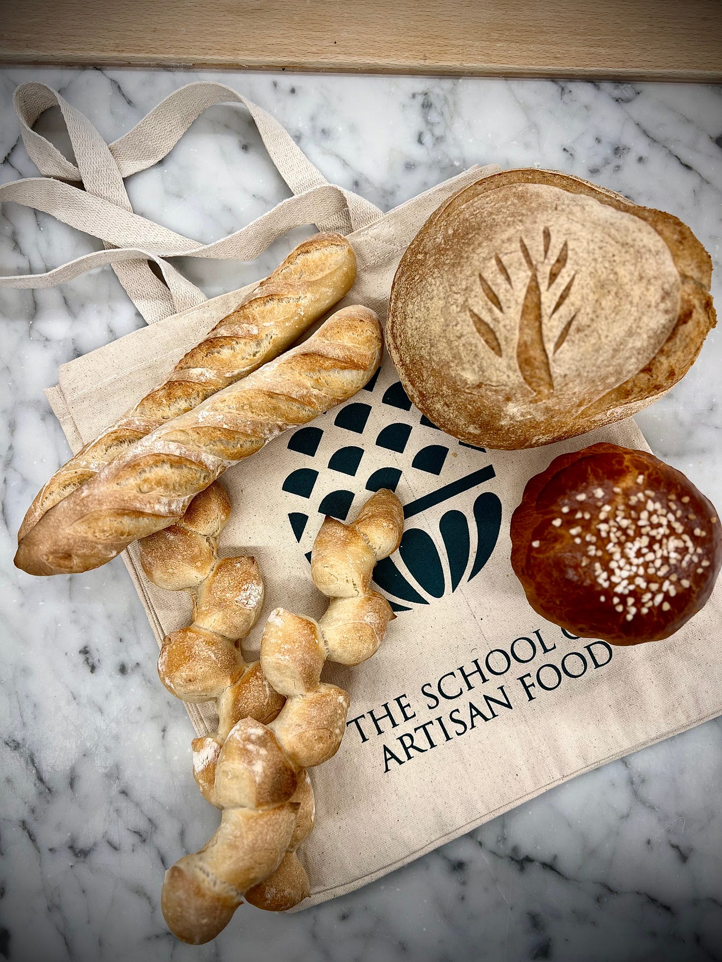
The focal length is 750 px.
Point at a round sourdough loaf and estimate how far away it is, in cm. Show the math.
Pixel: (545, 308)
Edges: (389, 340), (709, 276)
Apparent size = sqrt((709 - 389)^2 + (340 - 276)^2) = 326 px
Physical size: about 21.8 cm
Depth = focal length * physical size / apparent size = 750 * 21.8 / 326 = 50.2 cm
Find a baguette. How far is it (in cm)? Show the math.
Pixel: (202, 447)
Edges: (23, 569), (378, 326)
Apparent size = sqrt((378 - 23)^2 + (569 - 326)^2) = 430 px
Physical size: about 31.7 cm
Depth = focal length * physical size / apparent size = 750 * 31.7 / 430 = 55.3 cm
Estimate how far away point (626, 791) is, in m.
0.635
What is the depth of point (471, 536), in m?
0.610
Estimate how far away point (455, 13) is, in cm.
63.0
